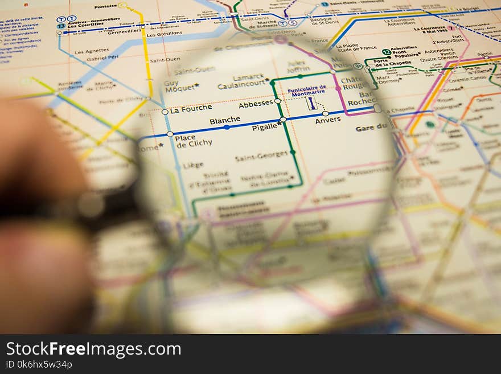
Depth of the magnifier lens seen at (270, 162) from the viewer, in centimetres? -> 15.0 cm
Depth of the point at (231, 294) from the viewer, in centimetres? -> 13.5 cm
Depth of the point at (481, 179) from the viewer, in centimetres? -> 14.9 cm
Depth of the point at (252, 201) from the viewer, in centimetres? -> 14.5 cm
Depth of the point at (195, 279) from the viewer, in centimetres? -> 13.7 cm
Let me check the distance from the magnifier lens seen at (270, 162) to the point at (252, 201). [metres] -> 0.013 m
